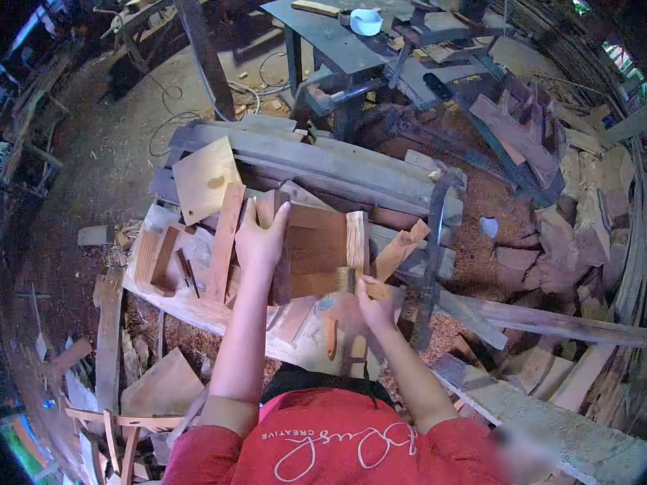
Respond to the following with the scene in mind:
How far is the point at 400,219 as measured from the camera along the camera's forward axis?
73.7 centimetres

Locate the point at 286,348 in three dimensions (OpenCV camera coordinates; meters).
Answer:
(-0.099, 0.279, 0.609)

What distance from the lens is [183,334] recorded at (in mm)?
1221

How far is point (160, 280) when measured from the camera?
60.9 centimetres

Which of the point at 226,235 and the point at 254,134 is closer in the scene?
the point at 226,235

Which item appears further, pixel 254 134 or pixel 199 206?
pixel 254 134

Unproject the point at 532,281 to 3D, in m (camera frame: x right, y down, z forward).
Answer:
(1.260, 0.231, 1.088)

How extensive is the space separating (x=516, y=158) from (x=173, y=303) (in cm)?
117.0

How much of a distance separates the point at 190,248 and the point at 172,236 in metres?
0.071

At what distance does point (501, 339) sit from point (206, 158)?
1.086 metres

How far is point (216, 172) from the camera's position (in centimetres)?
60.9

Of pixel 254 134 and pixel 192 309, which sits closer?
pixel 192 309

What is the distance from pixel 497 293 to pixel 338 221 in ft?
4.006

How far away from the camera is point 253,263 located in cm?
33.0

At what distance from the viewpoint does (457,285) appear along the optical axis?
4.203 ft

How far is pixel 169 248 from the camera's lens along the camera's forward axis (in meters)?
0.634

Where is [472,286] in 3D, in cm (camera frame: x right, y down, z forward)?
(87.0, 25.2, 124.6)

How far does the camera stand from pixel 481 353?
1.081 m

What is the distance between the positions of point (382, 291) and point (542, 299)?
1389 millimetres

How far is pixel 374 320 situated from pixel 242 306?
23.9 centimetres

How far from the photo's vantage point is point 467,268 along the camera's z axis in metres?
1.297
